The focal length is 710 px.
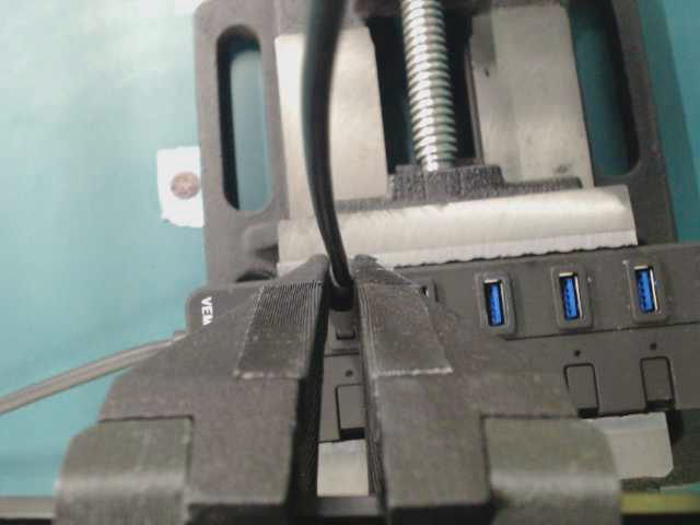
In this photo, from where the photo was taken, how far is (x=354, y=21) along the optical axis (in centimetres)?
23.9

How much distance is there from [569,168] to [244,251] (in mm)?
111

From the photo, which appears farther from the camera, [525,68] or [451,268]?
[525,68]

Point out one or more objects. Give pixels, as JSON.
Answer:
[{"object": "USB", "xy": [340, 293]}]

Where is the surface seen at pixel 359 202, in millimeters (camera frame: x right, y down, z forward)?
(4, -20, 205)

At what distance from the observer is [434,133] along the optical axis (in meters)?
0.215

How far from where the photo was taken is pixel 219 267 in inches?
9.71

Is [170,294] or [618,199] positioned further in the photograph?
[170,294]

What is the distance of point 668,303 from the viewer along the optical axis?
0.193m

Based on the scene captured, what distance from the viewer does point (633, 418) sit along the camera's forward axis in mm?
189

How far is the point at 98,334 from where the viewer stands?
255mm

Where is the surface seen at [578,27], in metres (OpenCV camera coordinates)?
(0.086, -0.091, 0.264)

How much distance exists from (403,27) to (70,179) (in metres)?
0.134

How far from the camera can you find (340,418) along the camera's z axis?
19.1cm

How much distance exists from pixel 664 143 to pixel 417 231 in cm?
11.6

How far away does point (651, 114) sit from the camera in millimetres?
248

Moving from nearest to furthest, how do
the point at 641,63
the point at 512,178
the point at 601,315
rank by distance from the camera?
1. the point at 601,315
2. the point at 512,178
3. the point at 641,63

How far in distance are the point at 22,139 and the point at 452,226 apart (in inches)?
6.73
